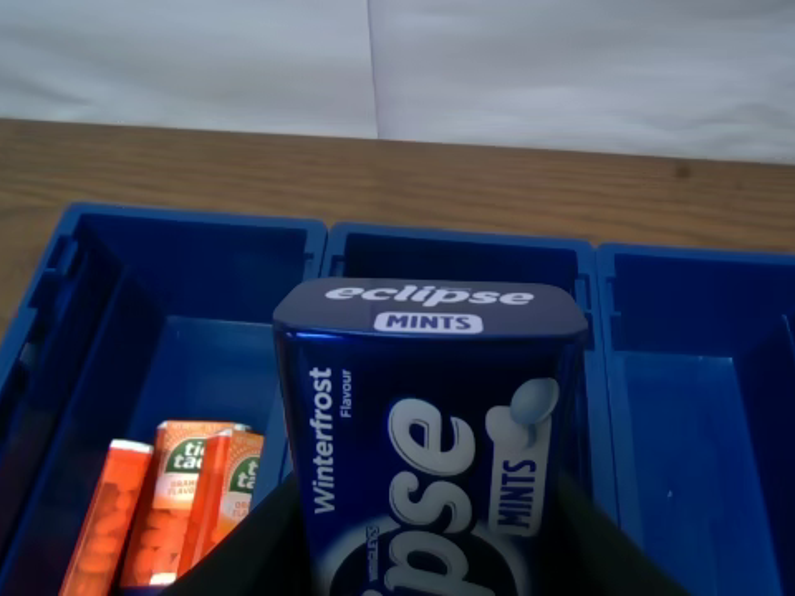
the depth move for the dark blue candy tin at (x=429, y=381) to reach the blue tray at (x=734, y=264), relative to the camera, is farther
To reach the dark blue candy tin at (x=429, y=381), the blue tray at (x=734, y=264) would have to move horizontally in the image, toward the left.
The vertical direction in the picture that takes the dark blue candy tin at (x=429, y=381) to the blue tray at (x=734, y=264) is up.
